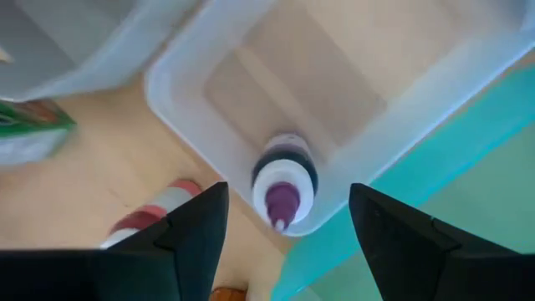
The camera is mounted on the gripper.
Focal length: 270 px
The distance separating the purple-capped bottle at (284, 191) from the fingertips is 0.005 m.
